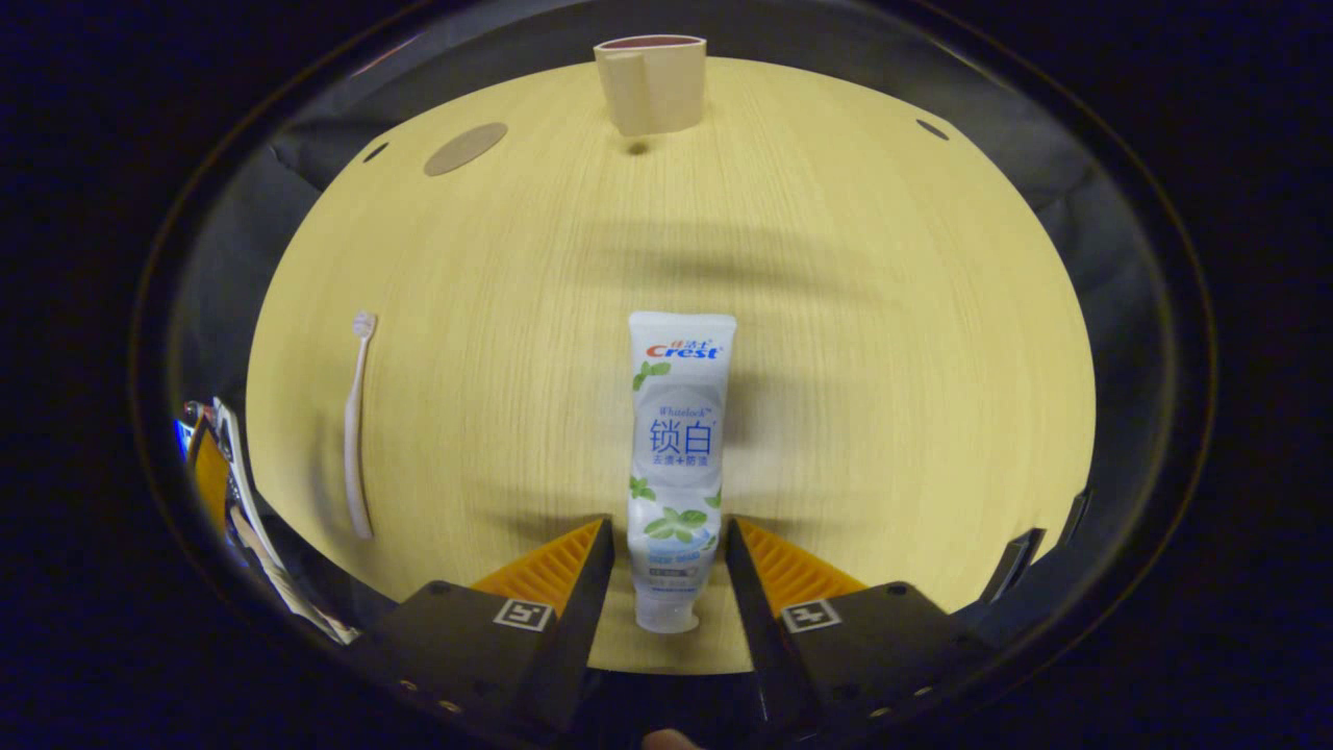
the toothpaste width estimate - 1 inch
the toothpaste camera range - 4 inches
